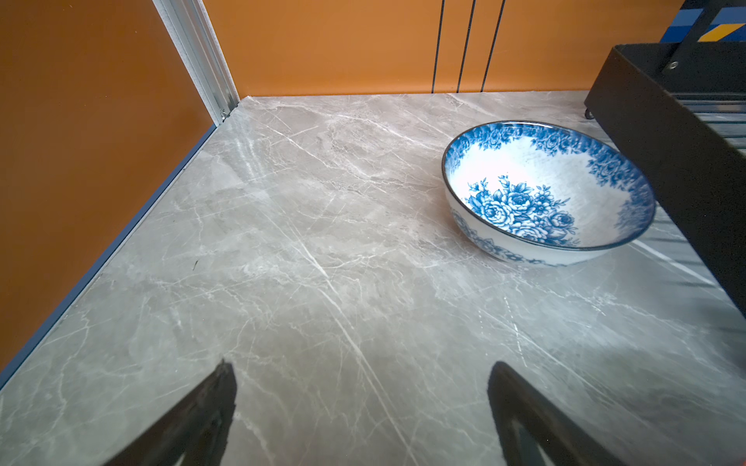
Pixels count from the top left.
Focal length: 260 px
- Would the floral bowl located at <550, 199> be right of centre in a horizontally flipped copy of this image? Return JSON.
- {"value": "no"}
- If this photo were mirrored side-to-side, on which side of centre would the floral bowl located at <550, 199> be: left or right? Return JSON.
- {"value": "left"}
